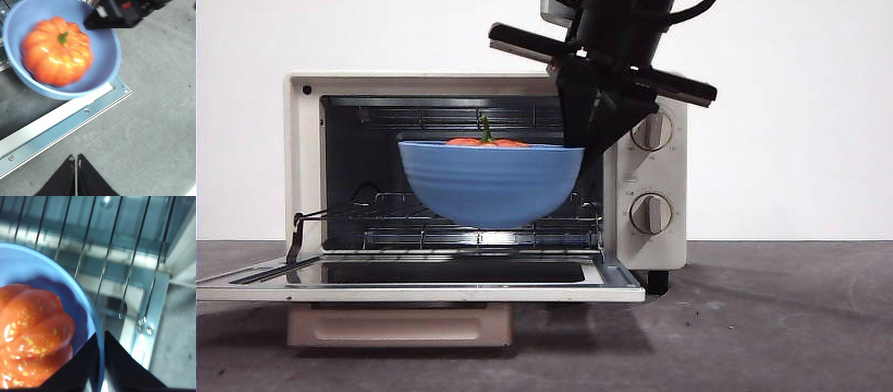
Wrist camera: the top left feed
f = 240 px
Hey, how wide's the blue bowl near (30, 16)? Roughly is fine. 0.14 m
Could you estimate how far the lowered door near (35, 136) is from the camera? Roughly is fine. 0.31 m
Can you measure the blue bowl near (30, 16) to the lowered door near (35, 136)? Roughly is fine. 0.16 m
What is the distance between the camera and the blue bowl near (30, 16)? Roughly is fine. 0.31 m
